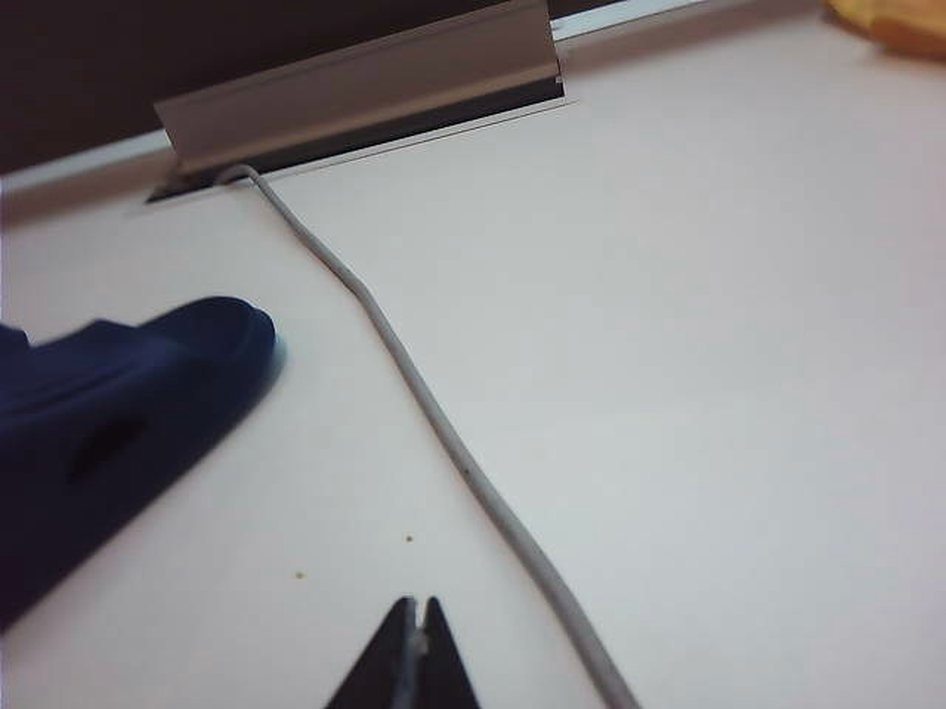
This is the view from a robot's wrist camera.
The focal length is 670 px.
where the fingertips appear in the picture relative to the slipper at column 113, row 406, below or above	below
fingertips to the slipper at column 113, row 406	0.236 metres
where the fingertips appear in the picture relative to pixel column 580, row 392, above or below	below
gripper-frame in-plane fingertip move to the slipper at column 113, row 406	0.148 metres left and 0.085 metres down
